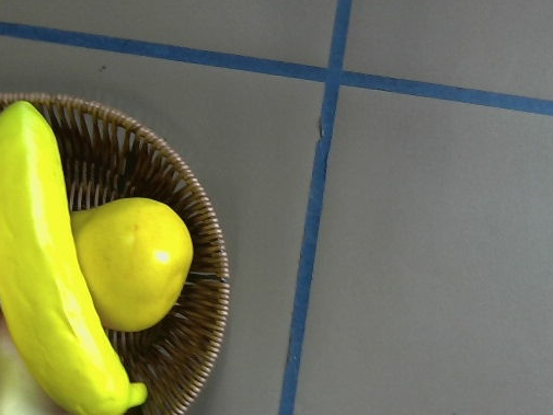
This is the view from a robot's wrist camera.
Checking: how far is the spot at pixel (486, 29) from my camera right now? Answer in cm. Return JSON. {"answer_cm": 35.9}
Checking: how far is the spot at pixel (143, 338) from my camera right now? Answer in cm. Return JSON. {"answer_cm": 33.7}
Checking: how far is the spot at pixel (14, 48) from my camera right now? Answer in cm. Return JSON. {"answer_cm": 36.5}
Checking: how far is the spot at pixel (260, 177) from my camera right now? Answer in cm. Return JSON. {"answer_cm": 35.6}
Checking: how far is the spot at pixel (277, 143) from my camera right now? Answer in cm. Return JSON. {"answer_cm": 35.7}
